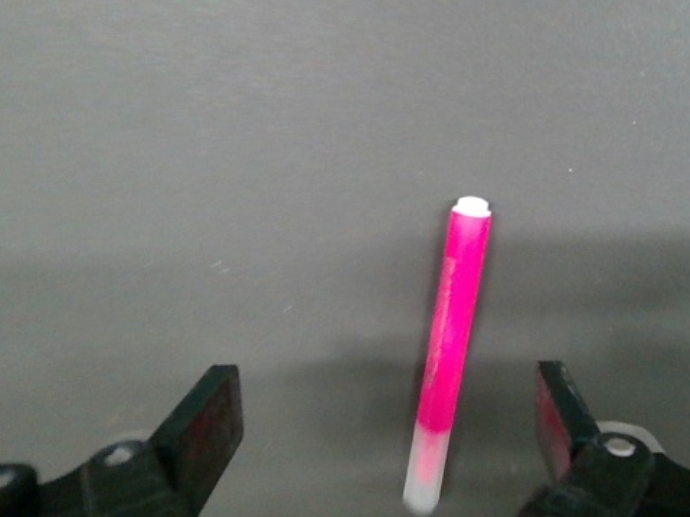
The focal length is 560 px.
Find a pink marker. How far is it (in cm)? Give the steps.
Position in the image: (470, 219)
Endpoints: (428, 353), (464, 358)
Apparent size = sqrt((464 - 428)^2 + (358 - 353)^2) = 36 px
True size: about 1.5 cm
Depth = focal length * true size / apparent size = 560 * 1.5 / 36 = 23.3 cm
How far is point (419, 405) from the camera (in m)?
0.24
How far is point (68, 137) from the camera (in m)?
0.22
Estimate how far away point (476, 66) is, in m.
0.23
